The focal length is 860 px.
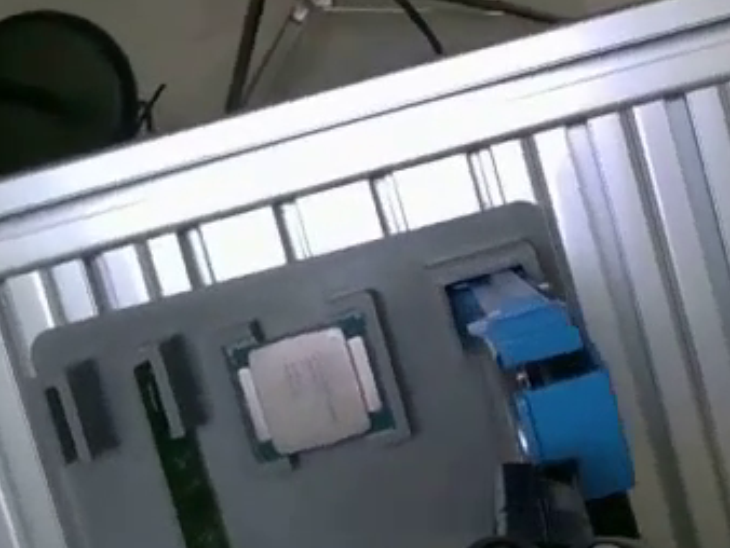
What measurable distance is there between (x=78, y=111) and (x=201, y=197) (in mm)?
839

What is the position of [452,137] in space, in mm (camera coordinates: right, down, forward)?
(35, -54, 336)

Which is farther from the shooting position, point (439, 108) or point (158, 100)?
point (158, 100)

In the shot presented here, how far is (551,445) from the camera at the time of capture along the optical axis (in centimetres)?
17.9

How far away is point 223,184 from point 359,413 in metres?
0.10

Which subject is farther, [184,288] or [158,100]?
[158,100]

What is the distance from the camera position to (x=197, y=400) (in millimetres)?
337

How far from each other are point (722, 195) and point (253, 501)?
0.22 metres

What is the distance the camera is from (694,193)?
0.33 m

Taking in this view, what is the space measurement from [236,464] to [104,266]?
9.5 cm

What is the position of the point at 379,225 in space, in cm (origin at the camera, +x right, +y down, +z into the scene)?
(0.6, -1.9, 34.2)

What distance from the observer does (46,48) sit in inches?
43.96

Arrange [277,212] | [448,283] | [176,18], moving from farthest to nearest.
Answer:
[176,18] > [277,212] > [448,283]

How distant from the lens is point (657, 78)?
1.075ft

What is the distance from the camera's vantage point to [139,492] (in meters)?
0.34

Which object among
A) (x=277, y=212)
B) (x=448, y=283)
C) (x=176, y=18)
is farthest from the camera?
(x=176, y=18)

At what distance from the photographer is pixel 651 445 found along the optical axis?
33.4cm

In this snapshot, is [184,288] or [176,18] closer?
[184,288]

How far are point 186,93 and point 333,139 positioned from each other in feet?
2.85

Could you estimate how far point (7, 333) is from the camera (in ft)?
1.18

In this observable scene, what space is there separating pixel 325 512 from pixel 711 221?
0.19 metres

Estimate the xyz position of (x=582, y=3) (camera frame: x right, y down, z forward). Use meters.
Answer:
(0.290, -0.364, 1.109)

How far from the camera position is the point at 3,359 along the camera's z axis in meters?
0.36
